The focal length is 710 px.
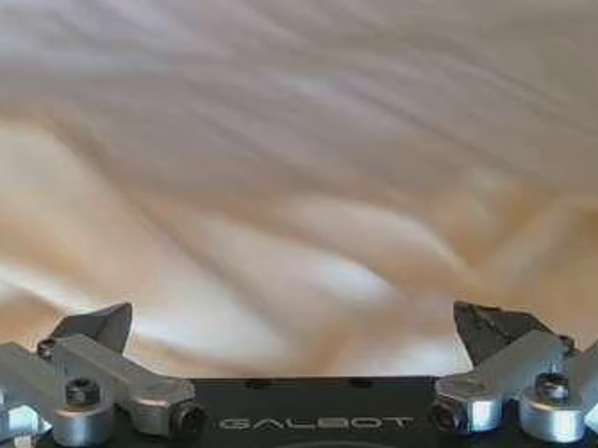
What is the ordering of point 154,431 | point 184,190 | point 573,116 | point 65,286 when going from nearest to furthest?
1. point 154,431
2. point 65,286
3. point 184,190
4. point 573,116

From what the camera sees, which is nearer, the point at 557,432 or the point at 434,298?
the point at 557,432

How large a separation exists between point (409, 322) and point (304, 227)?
0.216ft

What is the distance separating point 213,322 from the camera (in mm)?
274

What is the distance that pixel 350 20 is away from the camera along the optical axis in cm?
65.5

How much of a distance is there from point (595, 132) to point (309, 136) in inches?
8.54

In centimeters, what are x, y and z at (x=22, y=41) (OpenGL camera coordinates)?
(-22.4, 14.7, -54.5)

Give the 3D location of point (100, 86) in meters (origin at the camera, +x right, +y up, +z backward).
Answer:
(-0.143, 0.099, -0.495)

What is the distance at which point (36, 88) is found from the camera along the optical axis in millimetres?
481

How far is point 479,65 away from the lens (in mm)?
589

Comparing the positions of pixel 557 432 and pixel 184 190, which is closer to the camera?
pixel 557 432

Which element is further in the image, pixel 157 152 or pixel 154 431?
pixel 157 152

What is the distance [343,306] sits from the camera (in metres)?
0.292

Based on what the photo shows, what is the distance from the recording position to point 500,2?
74.4 cm

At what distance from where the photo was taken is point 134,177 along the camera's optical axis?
1.335 ft

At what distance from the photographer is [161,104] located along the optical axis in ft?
1.584

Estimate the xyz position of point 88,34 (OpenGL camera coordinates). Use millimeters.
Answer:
(-175, 158, -566)

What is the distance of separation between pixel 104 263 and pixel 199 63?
12.01 inches

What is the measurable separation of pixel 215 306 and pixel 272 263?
3.2 cm

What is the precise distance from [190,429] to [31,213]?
0.185 metres

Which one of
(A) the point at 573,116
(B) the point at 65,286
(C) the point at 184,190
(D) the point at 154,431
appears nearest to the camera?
(D) the point at 154,431

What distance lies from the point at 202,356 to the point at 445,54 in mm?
417

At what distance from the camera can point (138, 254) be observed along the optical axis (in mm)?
282
